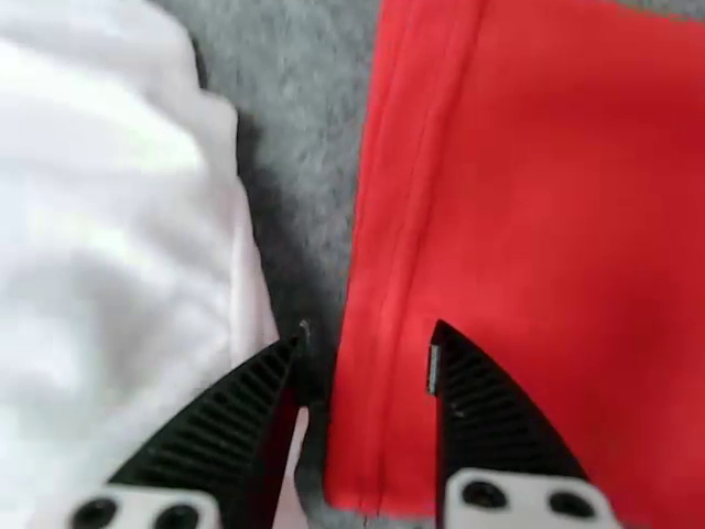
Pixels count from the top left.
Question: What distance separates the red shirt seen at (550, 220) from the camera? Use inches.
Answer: 5.8

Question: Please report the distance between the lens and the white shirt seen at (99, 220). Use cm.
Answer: 13.4

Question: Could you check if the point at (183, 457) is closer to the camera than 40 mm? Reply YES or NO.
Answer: NO

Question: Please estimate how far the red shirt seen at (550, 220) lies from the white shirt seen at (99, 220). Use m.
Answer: 0.127

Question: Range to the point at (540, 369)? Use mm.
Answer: 151

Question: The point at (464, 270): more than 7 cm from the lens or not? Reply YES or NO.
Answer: YES

